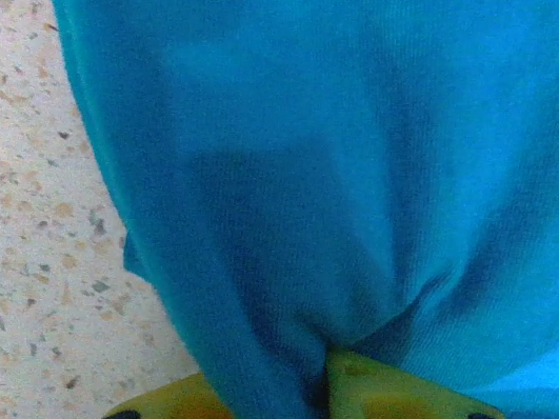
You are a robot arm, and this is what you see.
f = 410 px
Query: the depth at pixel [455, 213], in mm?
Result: 91 mm
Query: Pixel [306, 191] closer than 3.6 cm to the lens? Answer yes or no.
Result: No
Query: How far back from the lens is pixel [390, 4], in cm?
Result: 9 cm
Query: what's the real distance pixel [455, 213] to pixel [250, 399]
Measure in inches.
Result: 2 in
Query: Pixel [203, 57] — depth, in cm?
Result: 9 cm
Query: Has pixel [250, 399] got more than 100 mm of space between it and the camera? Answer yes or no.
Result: No
